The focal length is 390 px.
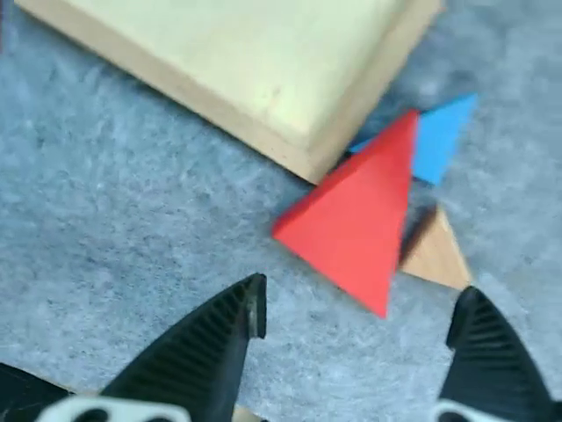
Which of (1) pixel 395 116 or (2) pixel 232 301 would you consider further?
(1) pixel 395 116

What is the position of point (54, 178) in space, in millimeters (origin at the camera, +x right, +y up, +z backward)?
(-94, 13, -158)

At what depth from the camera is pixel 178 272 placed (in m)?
0.178

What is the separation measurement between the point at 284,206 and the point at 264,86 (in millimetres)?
48

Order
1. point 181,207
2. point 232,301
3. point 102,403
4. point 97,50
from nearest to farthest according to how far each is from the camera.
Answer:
1. point 102,403
2. point 232,301
3. point 97,50
4. point 181,207

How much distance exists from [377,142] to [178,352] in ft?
0.325

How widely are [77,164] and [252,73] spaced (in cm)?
7.8

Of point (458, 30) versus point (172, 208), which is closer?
point (458, 30)

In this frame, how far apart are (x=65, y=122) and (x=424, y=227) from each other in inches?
5.80

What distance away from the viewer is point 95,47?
0.449 ft

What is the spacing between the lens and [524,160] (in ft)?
0.506

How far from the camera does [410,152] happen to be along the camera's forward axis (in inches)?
5.65

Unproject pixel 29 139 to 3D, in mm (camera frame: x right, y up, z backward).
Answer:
(-101, 28, -153)

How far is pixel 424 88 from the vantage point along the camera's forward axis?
0.478ft

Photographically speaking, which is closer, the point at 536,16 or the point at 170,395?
the point at 170,395

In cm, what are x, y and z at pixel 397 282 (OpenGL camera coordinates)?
(4.8, -3.2, -17.8)

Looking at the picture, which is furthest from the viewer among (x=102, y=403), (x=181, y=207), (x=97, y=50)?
(x=181, y=207)

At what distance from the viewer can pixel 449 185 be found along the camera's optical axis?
158mm

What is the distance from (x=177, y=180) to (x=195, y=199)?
1.0cm

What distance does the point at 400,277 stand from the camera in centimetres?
17.6

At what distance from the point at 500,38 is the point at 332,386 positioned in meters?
0.172

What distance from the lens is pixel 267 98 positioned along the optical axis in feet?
0.472

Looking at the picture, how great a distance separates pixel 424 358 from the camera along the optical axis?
196 millimetres
